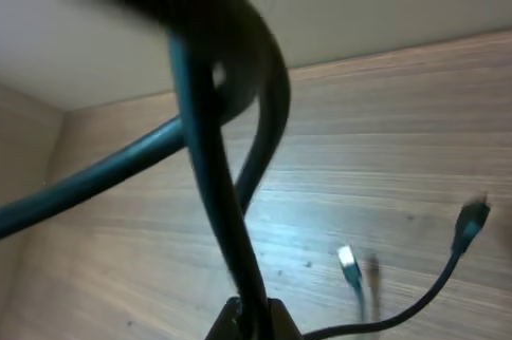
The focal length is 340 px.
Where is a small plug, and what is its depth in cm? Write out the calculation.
Pixel: (475, 210)
Opposite edges: (457, 251), (480, 198)
Size in pixels = sqrt((480 - 457)^2 + (251 - 198)^2) = 58 px
Real size: about 5.0 cm
Depth = focal length * real size / size in pixels = 340 * 5.0 / 58 = 29.3 cm
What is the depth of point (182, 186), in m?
0.528
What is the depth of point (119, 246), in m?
0.587
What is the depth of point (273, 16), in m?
0.369
